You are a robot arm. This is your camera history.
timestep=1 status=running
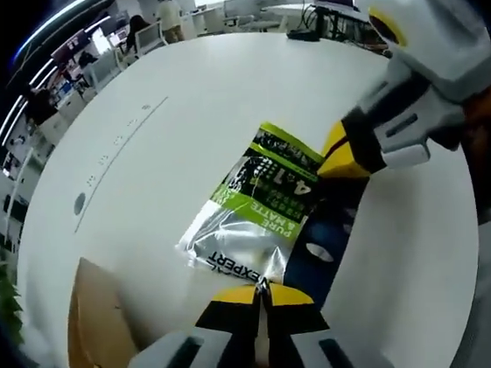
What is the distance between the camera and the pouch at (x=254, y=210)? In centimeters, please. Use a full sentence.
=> Looking through the camera, the pouch at (x=254, y=210) is about 15.4 centimeters away.
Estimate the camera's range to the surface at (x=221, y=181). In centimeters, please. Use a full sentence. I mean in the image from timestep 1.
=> The camera sees the surface at (x=221, y=181) at a depth of 18.2 centimeters.
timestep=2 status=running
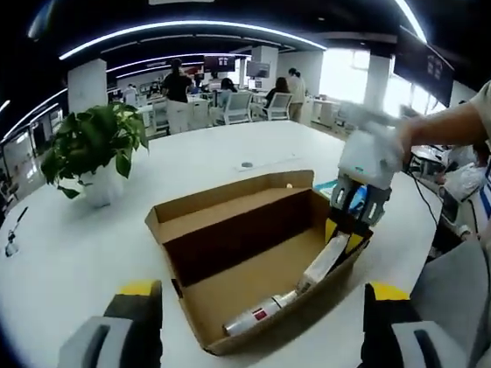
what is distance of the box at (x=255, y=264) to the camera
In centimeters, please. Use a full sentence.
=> The box at (x=255, y=264) has a depth from the camera of 29.8 centimeters.
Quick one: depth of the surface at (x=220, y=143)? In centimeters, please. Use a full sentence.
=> The surface at (x=220, y=143) is at a depth of 83.5 centimeters.
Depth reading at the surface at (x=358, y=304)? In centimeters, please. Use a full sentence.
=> The surface at (x=358, y=304) has a depth from the camera of 21.1 centimeters.
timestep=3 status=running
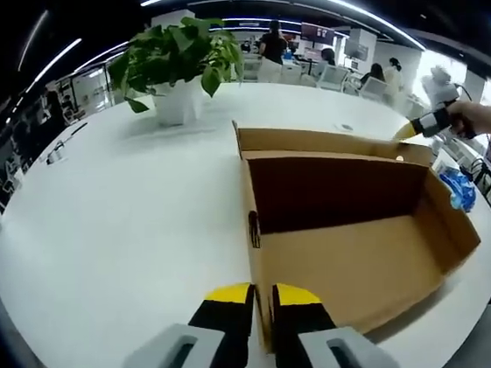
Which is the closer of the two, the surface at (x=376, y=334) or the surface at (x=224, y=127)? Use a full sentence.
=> Between the surface at (x=376, y=334) and the surface at (x=224, y=127), the lens is nearest to the surface at (x=376, y=334).
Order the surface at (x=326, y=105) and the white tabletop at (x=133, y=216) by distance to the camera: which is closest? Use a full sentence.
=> Of the surface at (x=326, y=105) and the white tabletop at (x=133, y=216), the lower depth value goes to the white tabletop at (x=133, y=216).
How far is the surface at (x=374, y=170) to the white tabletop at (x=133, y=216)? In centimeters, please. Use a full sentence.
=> Measured in 3D, the distance from the surface at (x=374, y=170) to the white tabletop at (x=133, y=216) is 32.7 centimeters.
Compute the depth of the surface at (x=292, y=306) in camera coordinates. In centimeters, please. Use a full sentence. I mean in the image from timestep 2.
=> The estimated depth of the surface at (x=292, y=306) from the camera is 17.5 centimeters.
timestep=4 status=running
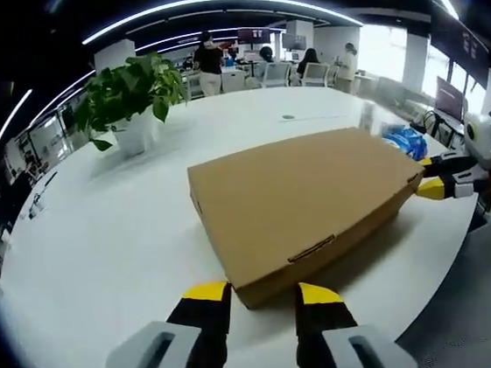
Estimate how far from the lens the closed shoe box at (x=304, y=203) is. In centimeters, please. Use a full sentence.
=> From where the picture was taken, the closed shoe box at (x=304, y=203) is about 14.7 centimeters away.
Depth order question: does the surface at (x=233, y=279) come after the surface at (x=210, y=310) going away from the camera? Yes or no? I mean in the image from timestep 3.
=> yes
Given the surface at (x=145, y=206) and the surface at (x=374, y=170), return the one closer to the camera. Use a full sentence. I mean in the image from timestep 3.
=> Of the surface at (x=145, y=206) and the surface at (x=374, y=170), the one in front from the camera's view is the surface at (x=374, y=170).
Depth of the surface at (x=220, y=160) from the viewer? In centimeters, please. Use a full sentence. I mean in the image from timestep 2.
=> The distance from the camera to the surface at (x=220, y=160) is 67.1 centimeters.
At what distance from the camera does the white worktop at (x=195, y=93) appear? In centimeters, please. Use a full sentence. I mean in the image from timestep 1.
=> From the lens, the white worktop at (x=195, y=93) is about 28.4 centimeters away.
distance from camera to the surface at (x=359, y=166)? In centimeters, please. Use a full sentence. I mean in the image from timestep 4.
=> The distance from the camera to the surface at (x=359, y=166) is 19.1 centimeters.
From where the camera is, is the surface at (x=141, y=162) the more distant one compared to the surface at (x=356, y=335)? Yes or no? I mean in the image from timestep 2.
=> yes
